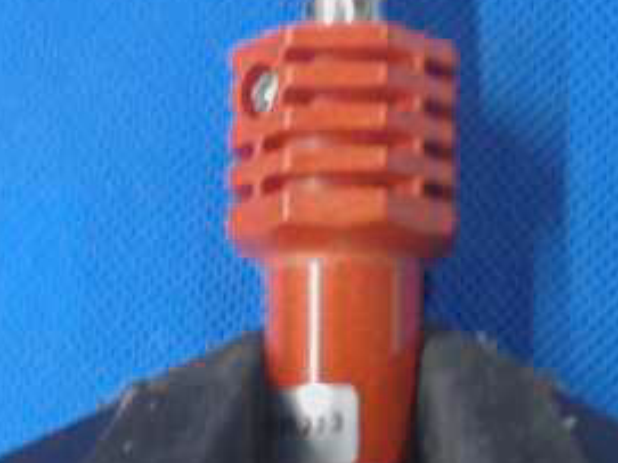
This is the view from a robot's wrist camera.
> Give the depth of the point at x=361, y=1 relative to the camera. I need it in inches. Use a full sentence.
The point at x=361, y=1 appears at a camera distance of 6.1 in.
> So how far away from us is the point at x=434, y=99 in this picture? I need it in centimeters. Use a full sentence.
The distance from the camera to the point at x=434, y=99 is 15.1 cm.
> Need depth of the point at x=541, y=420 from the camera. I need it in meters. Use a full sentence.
The depth of the point at x=541, y=420 is 0.114 m.
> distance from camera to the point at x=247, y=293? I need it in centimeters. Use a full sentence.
The point at x=247, y=293 is at a depth of 16.1 cm.
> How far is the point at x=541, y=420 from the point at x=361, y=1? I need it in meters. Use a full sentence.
Measured point to point, the point at x=541, y=420 and the point at x=361, y=1 are 0.057 m apart.
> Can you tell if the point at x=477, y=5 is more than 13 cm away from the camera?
Yep.
